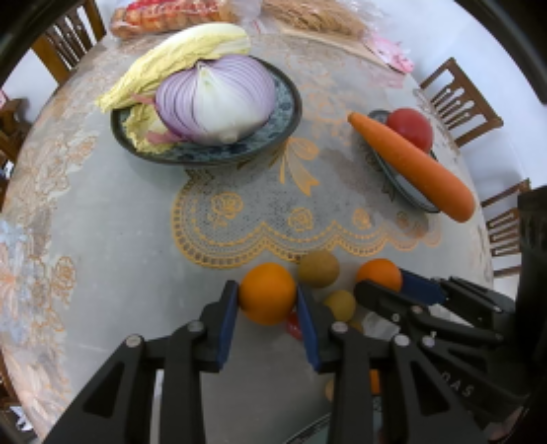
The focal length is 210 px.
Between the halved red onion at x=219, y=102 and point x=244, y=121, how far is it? 2.2 centimetres
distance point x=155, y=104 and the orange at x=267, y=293 13.4 centimetres
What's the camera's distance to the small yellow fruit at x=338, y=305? 12.6 centimetres
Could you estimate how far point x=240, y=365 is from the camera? 12.0 centimetres
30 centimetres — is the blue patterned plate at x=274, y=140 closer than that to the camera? Yep
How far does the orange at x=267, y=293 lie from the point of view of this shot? 10.6 centimetres
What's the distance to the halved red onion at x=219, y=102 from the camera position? 11.6 centimetres
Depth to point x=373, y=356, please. 6.2 centimetres
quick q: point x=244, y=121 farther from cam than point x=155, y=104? Yep
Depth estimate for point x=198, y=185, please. 14.7 centimetres
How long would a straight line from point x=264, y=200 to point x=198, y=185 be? 5.0 centimetres
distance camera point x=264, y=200 15.5 centimetres
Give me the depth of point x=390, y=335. 14.9 centimetres
